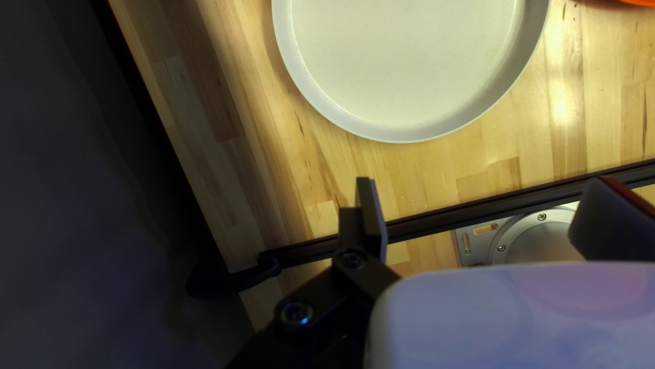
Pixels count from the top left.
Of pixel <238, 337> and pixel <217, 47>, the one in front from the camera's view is pixel <217, 47>.
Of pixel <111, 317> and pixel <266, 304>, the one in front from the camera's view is pixel <111, 317>.
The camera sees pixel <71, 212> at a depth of 37.5 cm.
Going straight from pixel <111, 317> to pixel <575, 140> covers 52.3 cm.
